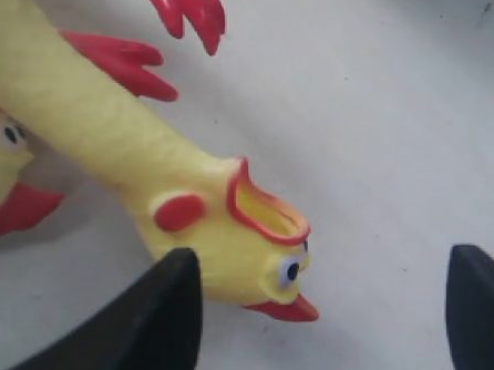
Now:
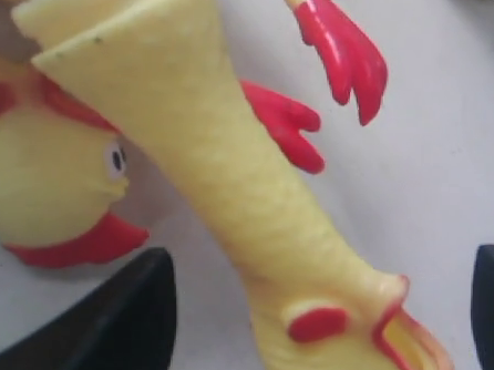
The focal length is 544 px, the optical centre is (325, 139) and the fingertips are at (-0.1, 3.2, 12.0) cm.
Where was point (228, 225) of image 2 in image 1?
[71, 142]
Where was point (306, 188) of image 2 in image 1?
[142, 106]
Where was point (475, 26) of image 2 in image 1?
out of view
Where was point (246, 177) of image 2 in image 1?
[74, 100]
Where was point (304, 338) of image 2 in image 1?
[173, 227]
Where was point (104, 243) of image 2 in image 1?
[23, 210]
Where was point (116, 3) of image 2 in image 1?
out of view
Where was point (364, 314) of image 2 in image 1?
[216, 194]
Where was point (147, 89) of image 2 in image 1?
out of view
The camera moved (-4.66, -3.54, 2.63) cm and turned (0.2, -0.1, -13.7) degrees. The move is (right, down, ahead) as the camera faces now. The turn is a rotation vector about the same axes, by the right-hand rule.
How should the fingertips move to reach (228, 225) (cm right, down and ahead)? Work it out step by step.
Match in image 1: (71, 142)
Lens distortion: small
With the camera's turn undone = (71, 142) rotated by (-0.2, 0.1, 13.7) degrees = (78, 84)
Shift in x = 78 - 228 = -150 px
Pixels from centre = 78 - 325 = -247 px
Depth = (focal length · move right - pixels from centre · move ahead) / shift = (544 · (-4.66) - (-247) · 2.63) / (-150) = (-2535.04 - (-649.61)) / (-150) = -1885.43 / (-150) = 12.6 cm
Right of the camera = (x - centre x) · depth / focal length = (228 - 325) · 12.6 / 544 = -2.2 cm
Down from the camera = (y - centre y) · depth / focal length = (225 - 139) · 12.6 / 544 = 2.0 cm
Offset = (right, down, depth) - fingertips = (-2.2, 2.0, 12.6) - (-0.1, 3.2, 12.0) = (-2.1, -1.2, 0.6) cm
Would the fingertips close on that exact spot? maybe
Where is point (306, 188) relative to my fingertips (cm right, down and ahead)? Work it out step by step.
Match in image 1: (142, 106)
Lens distortion: small
With the camera's turn undone = (142, 106) rotated by (-0.2, 0.1, 13.7) degrees = (156, 66)
Shift in x = 156 - 306 = -150 px
Pixels from centre = 156 - 325 = -169 px
Depth = (focal length · move right - pixels from centre · move ahead) / shift = (544 · (-4.66) - (-169) · 2.63) / (-150) = (-2535.04 - (-444.47)) / (-150) = -2090.57 / (-150) = 13.9 cm
Right of the camera = (x - centre x) · depth / focal length = (306 - 325) · 13.9 / 544 = -0.5 cm
Down from the camera = (y - centre y) · depth / focal length = (188 - 139) · 13.9 / 544 = 1.3 cm
Offset = (right, down, depth) - fingertips = (-0.5, 1.3, 13.9) - (-0.1, 3.2, 12.0) = (-0.4, -1.9, 1.9) cm
Would the fingertips close on that exact spot? no
